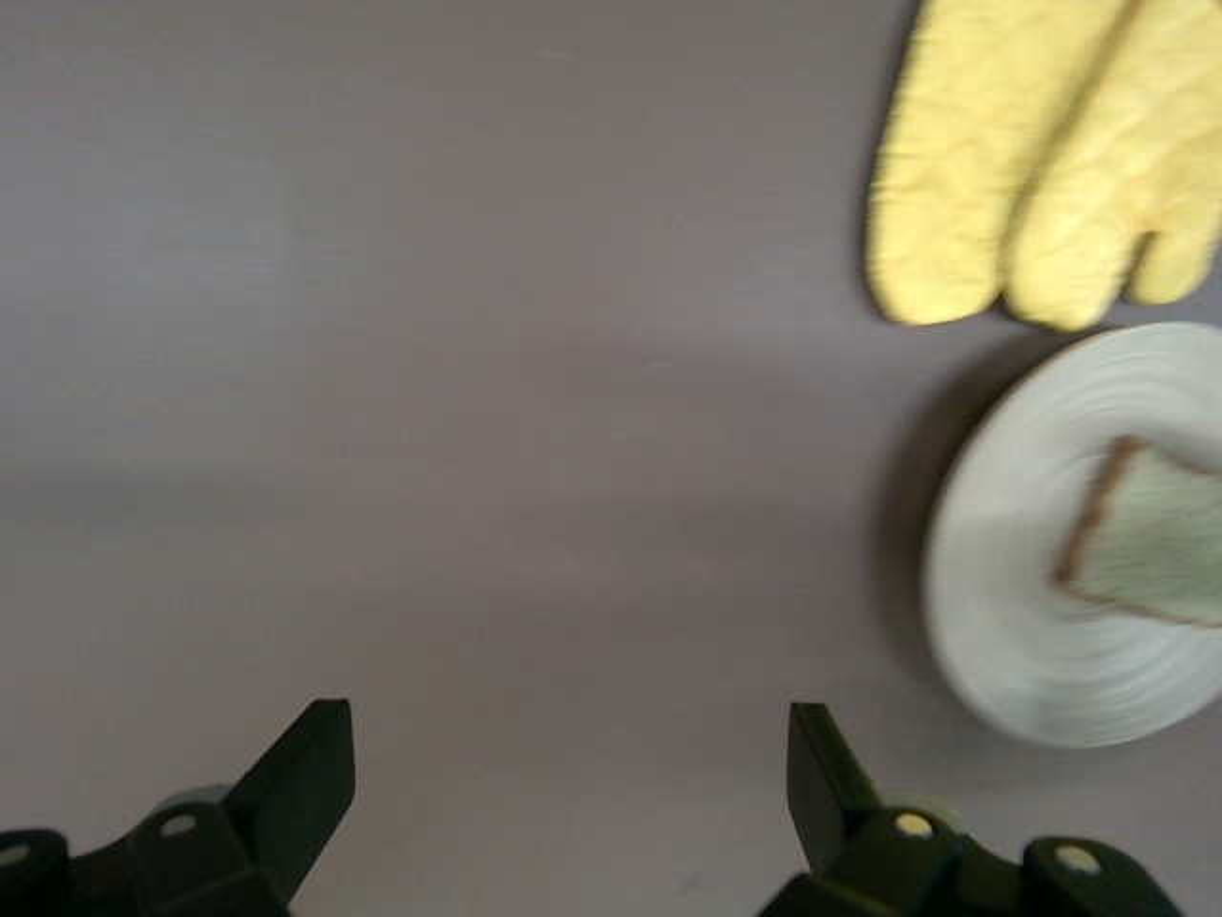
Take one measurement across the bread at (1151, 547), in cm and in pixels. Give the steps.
True span ≈ 11.8 cm
Endpoints: (1135, 611), (1174, 461)
Span in the image = sqrt((1174 - 1135)^2 + (611 - 461)^2) = 155 px
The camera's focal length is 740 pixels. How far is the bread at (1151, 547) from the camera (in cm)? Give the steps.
Depth = focal length * true span / span in the image = 740 * 11.8 / 155 = 56.3 cm
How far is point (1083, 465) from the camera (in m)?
0.53
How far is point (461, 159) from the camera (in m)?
0.41
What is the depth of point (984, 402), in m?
0.50
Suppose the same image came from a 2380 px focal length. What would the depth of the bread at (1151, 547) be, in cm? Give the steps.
Depth = focal length * true span / span in the image = 2380 * 11.8 / 155 = 181.2 cm
